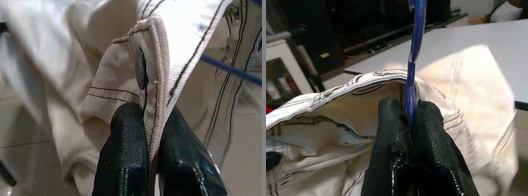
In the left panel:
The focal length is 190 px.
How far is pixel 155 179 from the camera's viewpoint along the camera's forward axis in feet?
0.222

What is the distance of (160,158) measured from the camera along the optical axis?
63mm

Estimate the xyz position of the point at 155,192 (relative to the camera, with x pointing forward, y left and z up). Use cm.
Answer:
(7.1, -0.9, -3.5)

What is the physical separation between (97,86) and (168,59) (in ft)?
0.248

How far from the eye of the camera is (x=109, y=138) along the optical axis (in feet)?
0.219

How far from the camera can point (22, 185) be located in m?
0.860

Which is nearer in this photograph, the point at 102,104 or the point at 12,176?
the point at 102,104

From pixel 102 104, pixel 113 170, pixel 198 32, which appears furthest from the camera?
pixel 102 104

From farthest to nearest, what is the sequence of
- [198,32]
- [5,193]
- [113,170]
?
1. [5,193]
2. [198,32]
3. [113,170]

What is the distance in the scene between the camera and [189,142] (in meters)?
0.060

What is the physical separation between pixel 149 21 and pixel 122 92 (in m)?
0.057

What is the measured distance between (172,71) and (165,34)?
13 mm

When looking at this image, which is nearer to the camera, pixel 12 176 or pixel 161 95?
pixel 161 95

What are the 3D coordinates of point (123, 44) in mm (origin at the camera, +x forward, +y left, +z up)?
(112, 5, 31)

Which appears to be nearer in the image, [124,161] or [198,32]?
[124,161]

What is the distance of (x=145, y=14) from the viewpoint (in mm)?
100

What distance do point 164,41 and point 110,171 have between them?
45 millimetres

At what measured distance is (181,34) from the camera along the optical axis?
83mm

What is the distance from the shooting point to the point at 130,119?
6.7cm

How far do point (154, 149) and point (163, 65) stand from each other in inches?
1.11

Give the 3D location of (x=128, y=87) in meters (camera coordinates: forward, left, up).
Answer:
(0.112, 0.001, 0.006)

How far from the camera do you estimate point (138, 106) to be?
74mm
